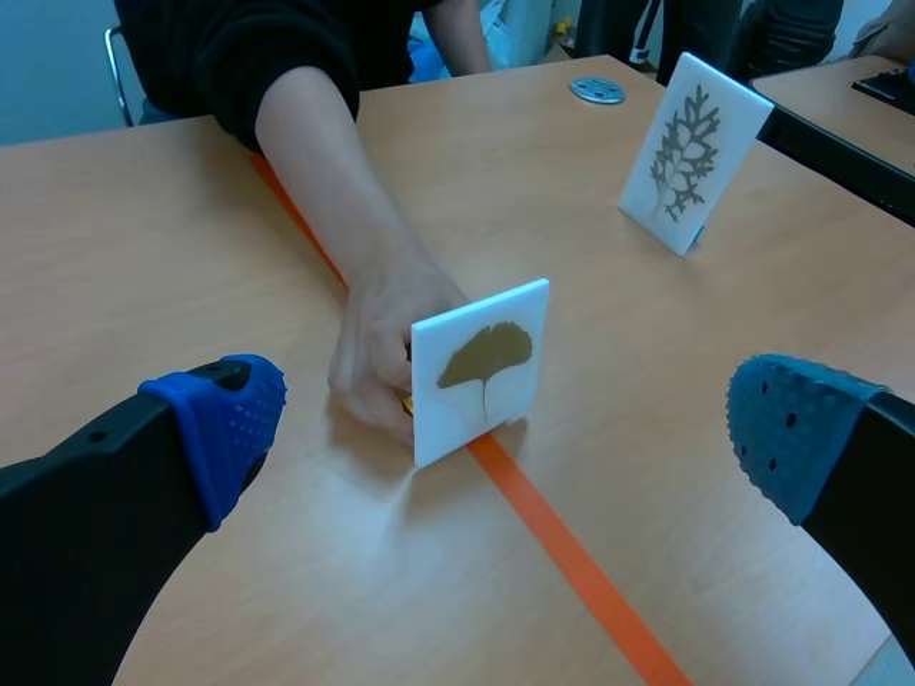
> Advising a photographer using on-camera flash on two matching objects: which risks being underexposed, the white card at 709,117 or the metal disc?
the metal disc
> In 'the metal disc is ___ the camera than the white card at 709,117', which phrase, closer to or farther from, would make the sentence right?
farther from
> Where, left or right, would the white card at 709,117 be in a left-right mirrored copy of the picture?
left
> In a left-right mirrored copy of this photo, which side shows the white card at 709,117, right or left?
left
